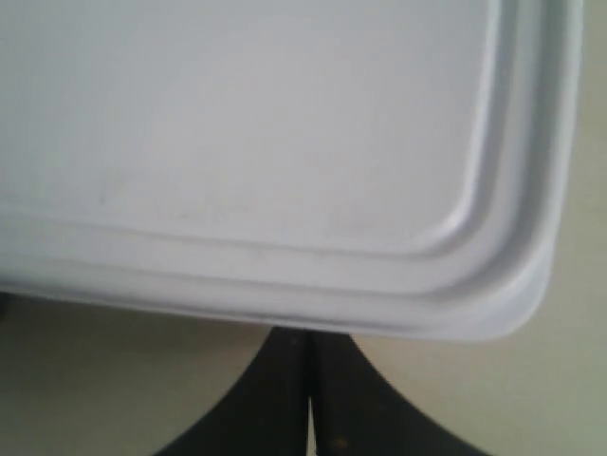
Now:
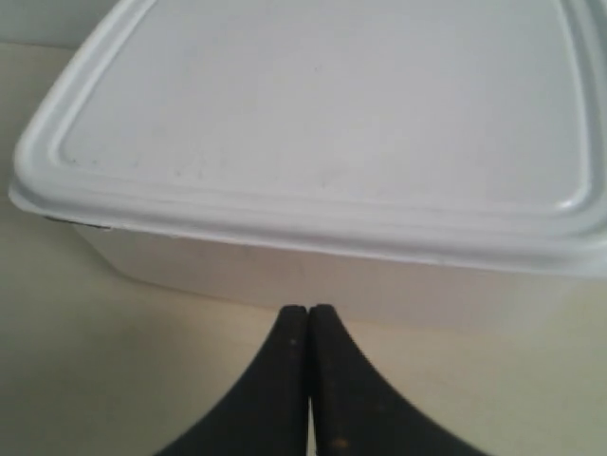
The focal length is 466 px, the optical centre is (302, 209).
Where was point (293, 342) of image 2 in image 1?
on the gripper
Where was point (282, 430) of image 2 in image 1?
on the gripper
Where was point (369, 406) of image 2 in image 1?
on the gripper
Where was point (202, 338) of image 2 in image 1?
out of view
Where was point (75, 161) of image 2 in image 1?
out of view
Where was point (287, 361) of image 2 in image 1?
on the gripper
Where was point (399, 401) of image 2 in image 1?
on the gripper
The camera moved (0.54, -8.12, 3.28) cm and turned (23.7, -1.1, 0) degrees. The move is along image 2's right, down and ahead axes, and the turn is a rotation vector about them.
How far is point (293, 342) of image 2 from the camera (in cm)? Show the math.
Same point in image 1: it moves with the camera, so can't triangulate
Depth by eye ≈ 9.5 cm
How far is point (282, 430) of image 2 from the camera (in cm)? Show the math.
Same point in image 1: it moves with the camera, so can't triangulate
Depth by eye ≈ 6.6 cm
